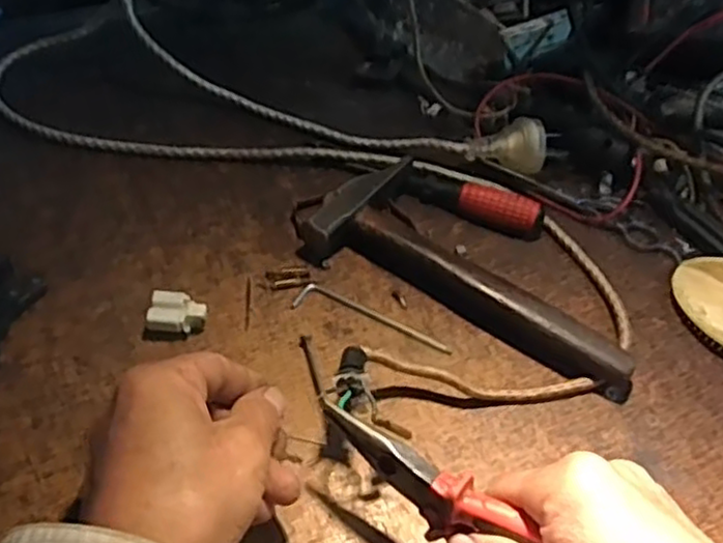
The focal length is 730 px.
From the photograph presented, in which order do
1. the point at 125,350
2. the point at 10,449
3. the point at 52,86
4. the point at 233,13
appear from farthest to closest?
the point at 233,13
the point at 52,86
the point at 125,350
the point at 10,449

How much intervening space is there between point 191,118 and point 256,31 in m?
0.13

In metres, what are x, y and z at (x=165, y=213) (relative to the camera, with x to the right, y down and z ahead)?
(-0.129, -0.038, 0.478)

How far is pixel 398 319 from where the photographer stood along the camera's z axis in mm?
436

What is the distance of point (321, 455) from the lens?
0.37 meters

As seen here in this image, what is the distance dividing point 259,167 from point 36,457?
24.8 centimetres

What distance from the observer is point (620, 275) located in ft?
1.57

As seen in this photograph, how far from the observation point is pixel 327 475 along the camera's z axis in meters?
0.36

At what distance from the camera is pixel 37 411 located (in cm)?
36.9

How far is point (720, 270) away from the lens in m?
0.46

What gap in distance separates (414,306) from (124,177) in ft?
0.71

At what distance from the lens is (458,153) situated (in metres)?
0.52

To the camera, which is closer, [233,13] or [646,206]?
[646,206]

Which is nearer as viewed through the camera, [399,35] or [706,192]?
[706,192]

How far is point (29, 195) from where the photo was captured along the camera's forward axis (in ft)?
1.55

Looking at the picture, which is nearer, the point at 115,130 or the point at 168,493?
the point at 168,493

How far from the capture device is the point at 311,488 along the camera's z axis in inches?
14.08

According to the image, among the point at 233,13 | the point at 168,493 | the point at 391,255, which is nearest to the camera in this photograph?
the point at 168,493

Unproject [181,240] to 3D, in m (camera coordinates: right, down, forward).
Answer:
(-0.114, -0.019, 0.462)

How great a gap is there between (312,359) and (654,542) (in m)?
0.20

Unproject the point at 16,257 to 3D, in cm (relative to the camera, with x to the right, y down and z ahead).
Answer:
(-20.8, -0.8, 43.8)

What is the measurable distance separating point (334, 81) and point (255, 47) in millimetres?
76

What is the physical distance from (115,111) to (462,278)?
0.957ft
